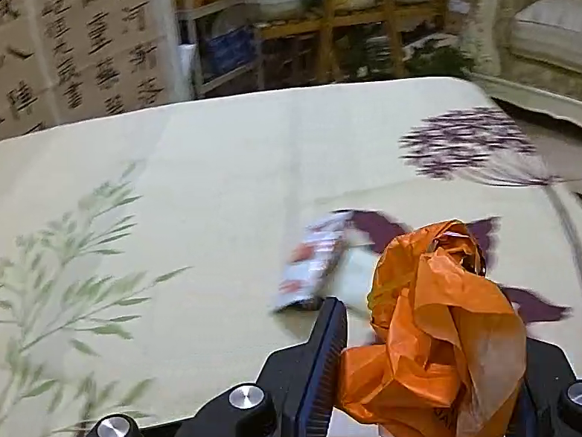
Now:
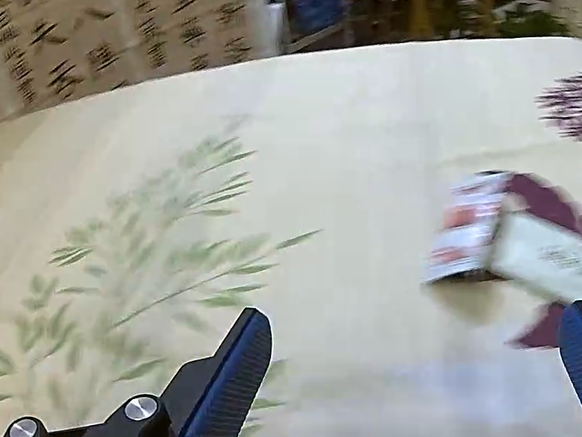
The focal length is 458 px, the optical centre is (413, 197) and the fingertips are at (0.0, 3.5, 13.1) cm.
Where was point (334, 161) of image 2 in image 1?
[208, 204]
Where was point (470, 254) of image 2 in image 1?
[305, 286]
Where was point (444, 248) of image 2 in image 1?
[288, 280]
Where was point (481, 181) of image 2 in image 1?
[331, 219]
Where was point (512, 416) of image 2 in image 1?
[342, 430]
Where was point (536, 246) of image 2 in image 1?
[368, 277]
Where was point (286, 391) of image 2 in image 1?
[151, 405]
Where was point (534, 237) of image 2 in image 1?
[368, 269]
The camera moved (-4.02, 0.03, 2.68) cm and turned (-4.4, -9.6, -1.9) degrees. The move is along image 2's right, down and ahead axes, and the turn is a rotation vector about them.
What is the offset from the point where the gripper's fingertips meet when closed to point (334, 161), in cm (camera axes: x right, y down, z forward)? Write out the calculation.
In image 1: (208, 204)
Lens distortion: too large to triangulate
Estimated depth ≈ 28.1 cm
Right of the camera = (x - centre x) * depth / focal length = (334 - 413) * 28.1 / 458 = -4.8 cm
Down from the camera = (y - centre y) * depth / focal length = (161 - 197) * 28.1 / 458 = -2.2 cm
Offset = (right, down, depth) - fingertips = (-4.8, -2.2, 28.1) - (0.0, 3.5, 13.1) = (-4.8, -5.7, 15.0) cm
Between the fingers? no
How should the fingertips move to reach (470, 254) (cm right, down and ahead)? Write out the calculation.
In image 1: (305, 286)
Lens distortion: small
Corrected for the turn = (305, 286) rotated by (4.4, 9.6, 1.9) degrees = (382, 246)
Disparity in x = 382 - 470 = -88 px
Pixels from centre = 382 - 413 = -31 px
Depth = (focal length * move right - pixels from centre * move ahead) / disparity = (458 * (-4.02) - (-31) * 2.68) / (-88) = (-1841.16 - (-83.08)) / (-88) = -1758.08 / (-88) = 20.0 cm
Right of the camera = (x - centre x) * depth / focal length = (470 - 413) * 20.0 / 458 = 2.5 cm
Down from the camera = (y - centre y) * depth / focal length = (254 - 197) * 20.0 / 458 = 2.5 cm
Offset = (right, down, depth) - fingertips = (2.5, 2.5, 20.0) - (0.0, 3.5, 13.1) = (2.5, -1.0, 6.9) cm
Between the fingers? no
